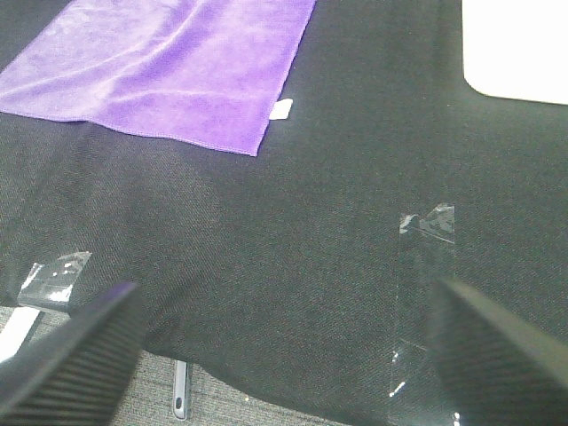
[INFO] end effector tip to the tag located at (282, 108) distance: 13.6 in
